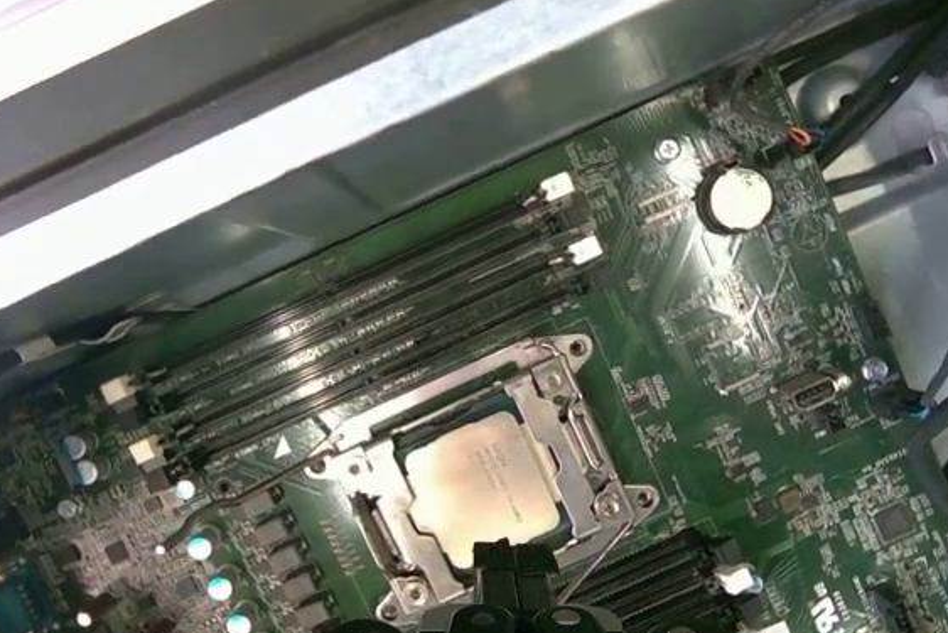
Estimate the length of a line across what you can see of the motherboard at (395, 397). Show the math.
Actual size ≈ 29.4 cm
Endpoints: (19, 397), (888, 397)
Size in the image = 888 − 19 = 869 px
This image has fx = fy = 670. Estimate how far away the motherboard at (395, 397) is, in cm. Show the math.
Distance from the camera = focal length × actual size / size in the image = 670 × 29.4 / 869 = 22.7 cm
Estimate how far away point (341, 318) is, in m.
0.22
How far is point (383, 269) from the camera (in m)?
0.22
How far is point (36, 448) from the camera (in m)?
0.22
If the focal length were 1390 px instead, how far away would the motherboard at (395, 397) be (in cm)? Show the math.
Distance from the camera = focal length × actual size / size in the image = 1390 × 29.4 / 869 = 47.0 cm
